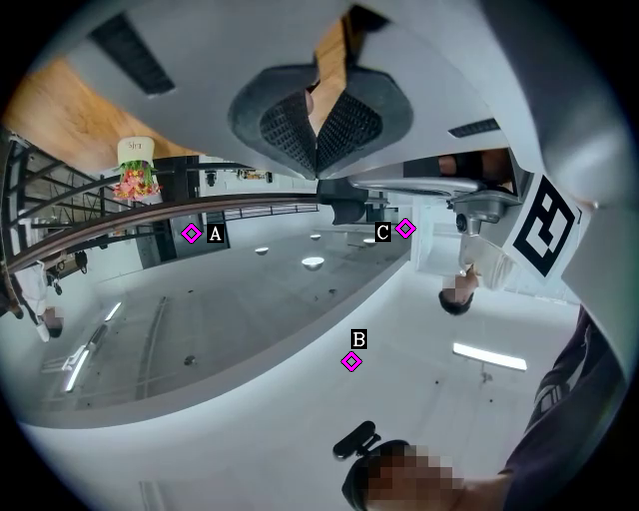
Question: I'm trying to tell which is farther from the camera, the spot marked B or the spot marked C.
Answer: The spot marked C.

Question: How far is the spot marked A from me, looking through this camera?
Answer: About 16.7ft.

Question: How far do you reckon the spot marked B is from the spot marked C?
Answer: About 19.2ft.

